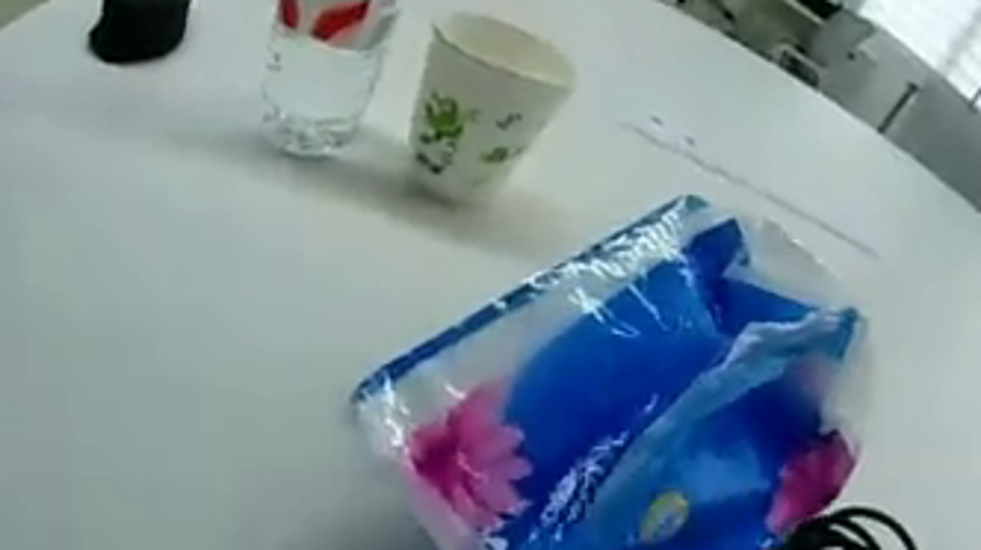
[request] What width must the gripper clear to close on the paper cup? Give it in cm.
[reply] Approx. 6.1 centimeters.
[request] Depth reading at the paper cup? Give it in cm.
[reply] Approx. 25.8 centimeters.
